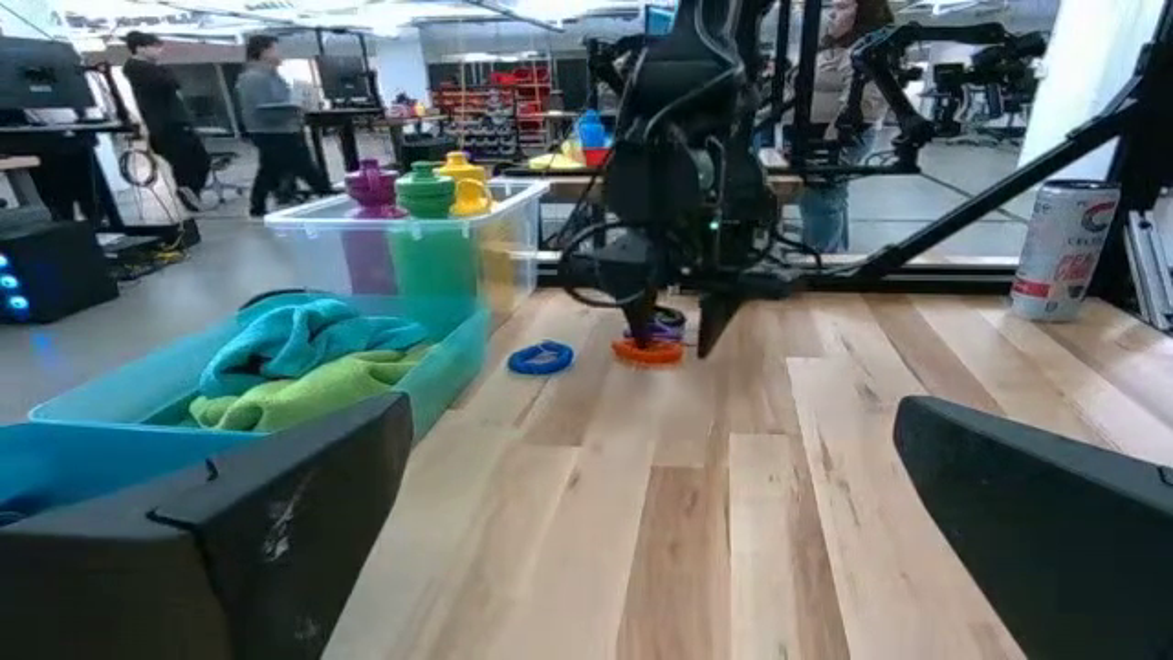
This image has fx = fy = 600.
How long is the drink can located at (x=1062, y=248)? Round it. around 0.15 m
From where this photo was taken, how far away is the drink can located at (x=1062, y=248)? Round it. Approximately 0.63 m.
